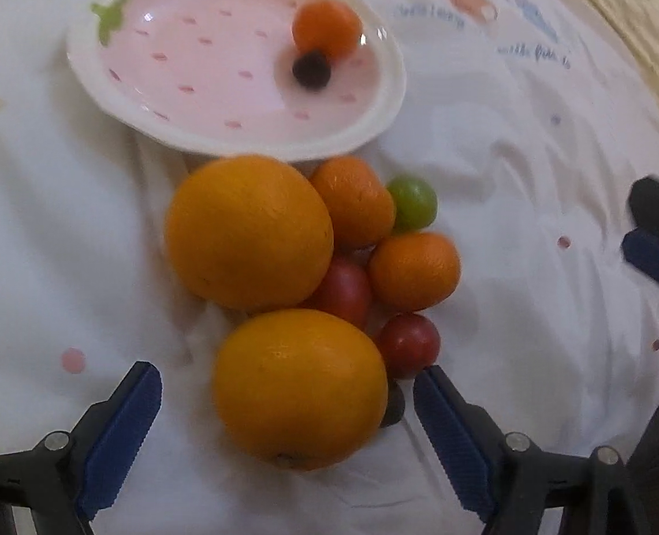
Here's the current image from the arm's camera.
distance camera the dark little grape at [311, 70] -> 18.4 cm
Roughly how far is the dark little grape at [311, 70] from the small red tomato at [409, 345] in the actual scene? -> 15.8 cm
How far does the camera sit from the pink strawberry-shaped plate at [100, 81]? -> 12.3 cm
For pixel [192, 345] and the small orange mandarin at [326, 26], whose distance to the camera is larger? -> the small orange mandarin at [326, 26]
